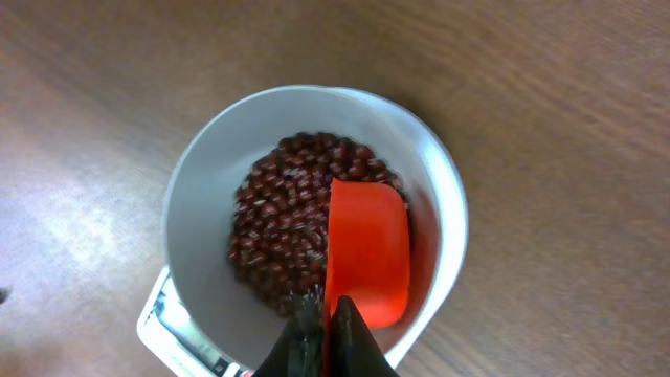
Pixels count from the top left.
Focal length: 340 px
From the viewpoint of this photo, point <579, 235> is 18.4cm away.
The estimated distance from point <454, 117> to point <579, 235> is 9.4cm.
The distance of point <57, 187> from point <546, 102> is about 36.4cm.
